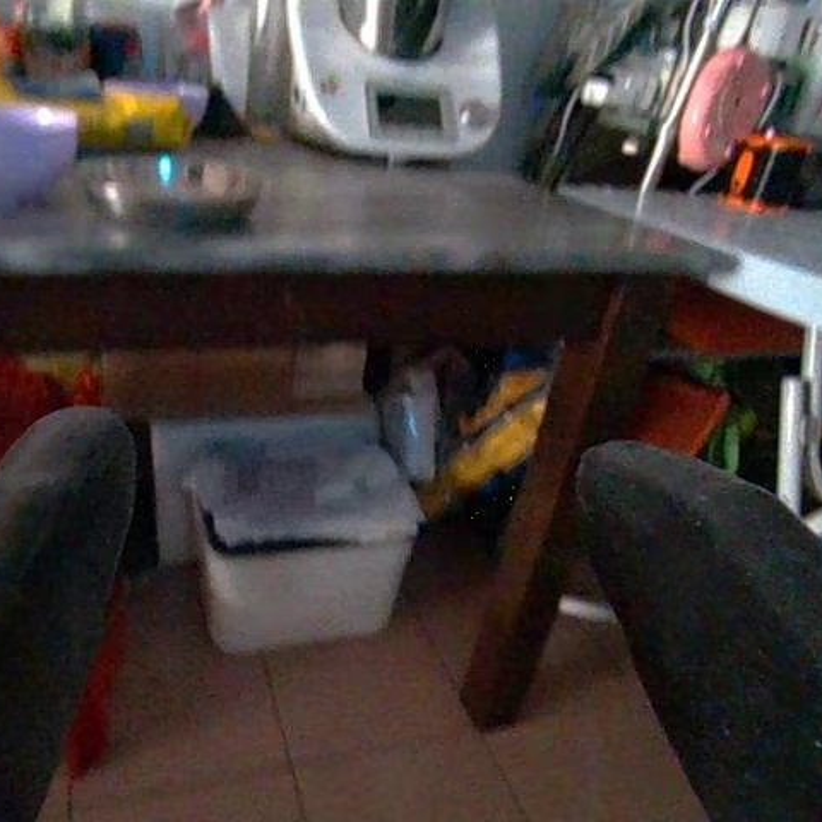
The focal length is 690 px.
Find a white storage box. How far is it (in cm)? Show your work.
Location: (303, 526)
Edge pixels: (201, 556), (419, 523)
Size in the image = sqrt((419 - 201)^2 + (556 - 523)^2) = 220 px
Actual size ≈ 31.5 cm
Depth = focal length * actual size / size in the image = 690 * 31.5 / 220 = 98.8 cm
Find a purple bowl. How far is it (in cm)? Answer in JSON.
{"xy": [19, 166], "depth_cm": 54.0}
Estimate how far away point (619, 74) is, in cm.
102.8
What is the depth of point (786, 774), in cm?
6.2
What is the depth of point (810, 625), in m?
0.06
